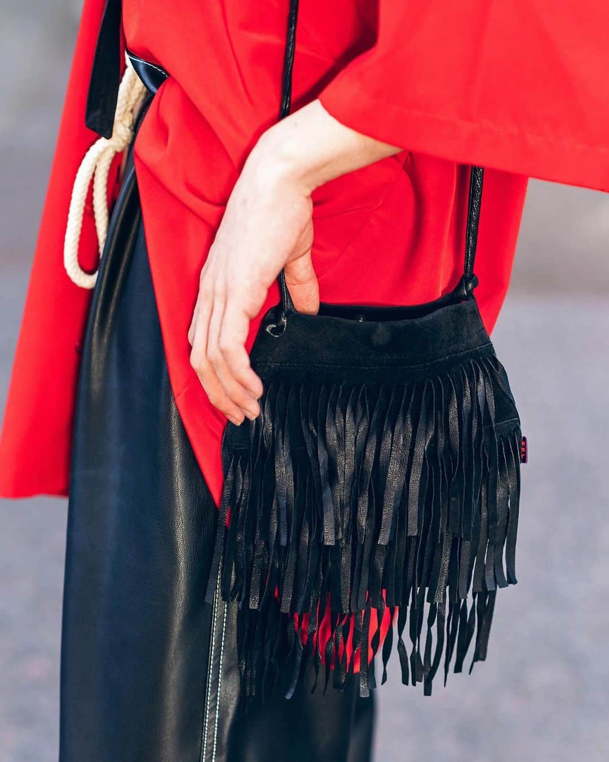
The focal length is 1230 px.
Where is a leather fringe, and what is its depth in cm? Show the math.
Position in the image: (369, 526)
Opposite edges: (243, 693), (499, 364)
Apparent size = √((499 − 243)² + (693 − 364)²) = 417 px
Physical size ≈ 24.0 cm
Distance from the camera = focal length × physical size ÷ apparent size = 1230 × 24.0 ÷ 417 = 70.8 cm
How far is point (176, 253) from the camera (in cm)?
69.6
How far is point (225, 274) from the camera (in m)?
0.643
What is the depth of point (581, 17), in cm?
59.6
